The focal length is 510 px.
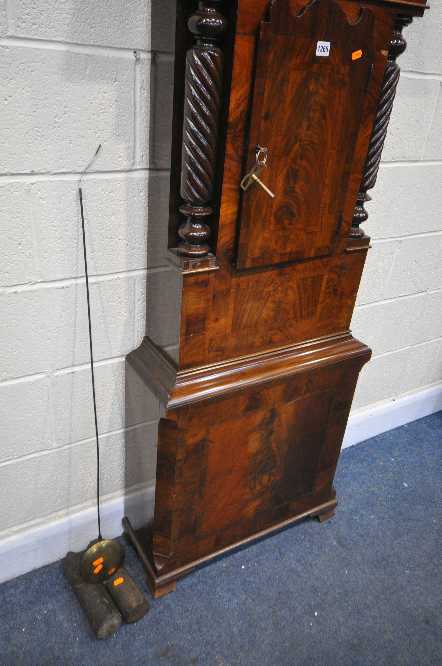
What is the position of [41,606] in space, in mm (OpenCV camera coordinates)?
(-480, 729, 1364)

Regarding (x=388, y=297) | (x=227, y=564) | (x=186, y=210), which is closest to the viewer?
(x=186, y=210)

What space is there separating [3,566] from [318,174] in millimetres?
1313

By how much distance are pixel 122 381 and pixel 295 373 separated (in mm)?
458

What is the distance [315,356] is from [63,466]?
741 mm

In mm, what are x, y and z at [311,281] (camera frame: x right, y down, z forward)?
(227, -130, 1290)

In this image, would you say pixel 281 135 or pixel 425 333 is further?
pixel 425 333

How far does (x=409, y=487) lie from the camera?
1.89 metres

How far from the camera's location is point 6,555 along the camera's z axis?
1.39m

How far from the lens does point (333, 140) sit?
113 cm

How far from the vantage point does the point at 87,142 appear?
1.06 metres

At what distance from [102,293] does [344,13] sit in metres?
0.78

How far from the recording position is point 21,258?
109 centimetres

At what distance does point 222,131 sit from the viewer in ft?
3.25

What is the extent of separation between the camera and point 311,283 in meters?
1.29

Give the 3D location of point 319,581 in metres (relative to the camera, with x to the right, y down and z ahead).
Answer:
(0.29, 0.73, 1.50)

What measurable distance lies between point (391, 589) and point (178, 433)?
0.85 meters

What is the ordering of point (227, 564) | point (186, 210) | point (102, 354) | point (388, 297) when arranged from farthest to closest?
point (388, 297) → point (227, 564) → point (102, 354) → point (186, 210)

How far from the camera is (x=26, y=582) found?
4.68 feet

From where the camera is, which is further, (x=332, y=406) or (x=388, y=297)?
(x=388, y=297)

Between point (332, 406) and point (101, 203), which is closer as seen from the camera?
point (101, 203)

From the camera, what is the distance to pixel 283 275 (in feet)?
4.01

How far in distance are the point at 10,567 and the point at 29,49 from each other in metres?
1.28
